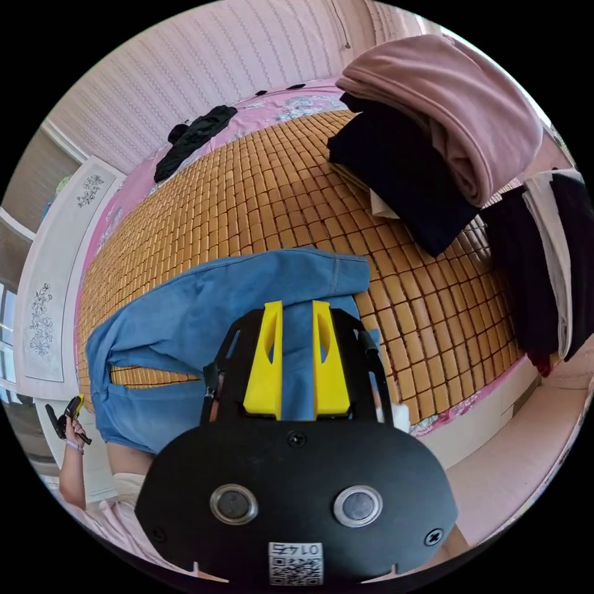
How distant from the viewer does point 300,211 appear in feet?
0.86

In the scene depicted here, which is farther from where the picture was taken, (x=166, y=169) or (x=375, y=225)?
(x=166, y=169)

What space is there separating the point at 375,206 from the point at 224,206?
0.29m

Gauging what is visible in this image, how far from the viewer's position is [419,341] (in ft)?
0.60

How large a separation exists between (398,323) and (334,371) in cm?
16.4

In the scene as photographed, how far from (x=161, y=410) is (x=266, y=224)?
0.39 meters

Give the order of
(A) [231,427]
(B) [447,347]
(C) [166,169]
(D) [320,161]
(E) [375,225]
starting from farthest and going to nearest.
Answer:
(C) [166,169] → (D) [320,161] → (E) [375,225] → (B) [447,347] → (A) [231,427]

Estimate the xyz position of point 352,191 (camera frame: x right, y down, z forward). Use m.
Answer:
(0.094, -0.192, 0.256)

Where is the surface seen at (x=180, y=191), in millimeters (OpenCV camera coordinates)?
(-354, -335, 388)

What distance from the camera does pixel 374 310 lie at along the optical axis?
0.20 m

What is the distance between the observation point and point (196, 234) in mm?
316

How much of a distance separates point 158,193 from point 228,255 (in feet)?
1.82

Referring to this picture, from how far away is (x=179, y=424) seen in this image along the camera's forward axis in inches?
8.30

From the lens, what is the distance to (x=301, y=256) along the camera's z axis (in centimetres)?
20.9

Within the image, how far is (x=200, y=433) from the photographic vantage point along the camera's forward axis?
1.67 inches

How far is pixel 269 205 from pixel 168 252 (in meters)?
0.26

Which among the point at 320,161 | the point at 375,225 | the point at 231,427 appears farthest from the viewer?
the point at 320,161

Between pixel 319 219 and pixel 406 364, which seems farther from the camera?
pixel 319 219

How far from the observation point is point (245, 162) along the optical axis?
1.129ft

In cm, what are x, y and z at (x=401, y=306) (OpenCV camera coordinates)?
(13.0, 0.5, 19.6)

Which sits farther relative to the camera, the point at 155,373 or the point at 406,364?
the point at 155,373

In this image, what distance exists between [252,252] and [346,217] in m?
0.16

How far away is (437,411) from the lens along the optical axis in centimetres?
15.3
